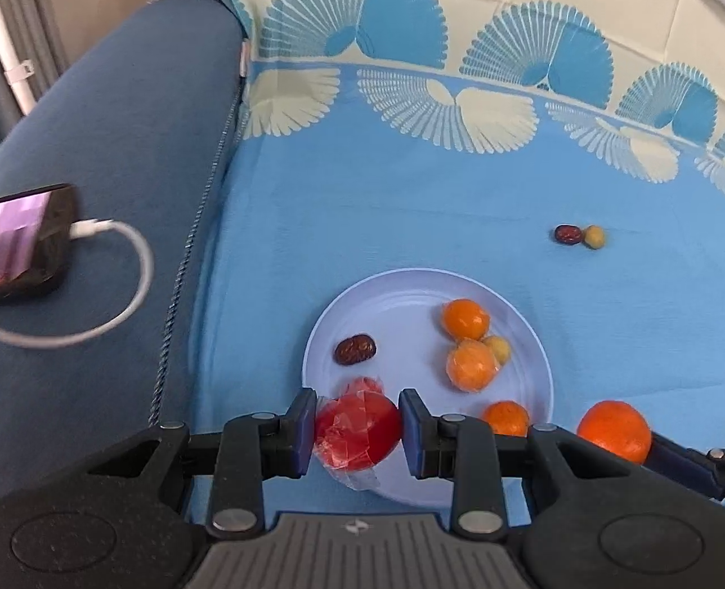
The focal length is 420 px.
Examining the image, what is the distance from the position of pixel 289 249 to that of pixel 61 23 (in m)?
0.807

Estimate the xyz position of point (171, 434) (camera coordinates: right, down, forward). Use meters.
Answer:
(-0.046, 0.034, 0.090)

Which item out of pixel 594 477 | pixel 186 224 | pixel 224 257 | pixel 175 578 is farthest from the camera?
pixel 224 257

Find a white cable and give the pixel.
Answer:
(147, 270)

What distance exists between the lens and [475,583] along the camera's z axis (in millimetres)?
46

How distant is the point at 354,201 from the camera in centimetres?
44.3

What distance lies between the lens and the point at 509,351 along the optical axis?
33.3cm

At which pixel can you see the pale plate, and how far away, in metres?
[417,281], 0.366 metres

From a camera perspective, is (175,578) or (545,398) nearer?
(175,578)

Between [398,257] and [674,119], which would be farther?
[674,119]

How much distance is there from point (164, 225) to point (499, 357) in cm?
28.7

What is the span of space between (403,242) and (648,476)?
1.196 ft

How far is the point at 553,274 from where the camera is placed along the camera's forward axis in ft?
1.344

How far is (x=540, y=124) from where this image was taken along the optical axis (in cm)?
55.7

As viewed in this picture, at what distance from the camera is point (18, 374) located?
157 mm

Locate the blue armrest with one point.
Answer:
[107, 146]

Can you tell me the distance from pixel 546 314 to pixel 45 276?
1.323 ft

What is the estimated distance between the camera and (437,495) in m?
0.272

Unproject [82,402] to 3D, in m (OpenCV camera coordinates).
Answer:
(-0.150, 0.058, 0.183)

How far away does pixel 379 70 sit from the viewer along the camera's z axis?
54.8 cm
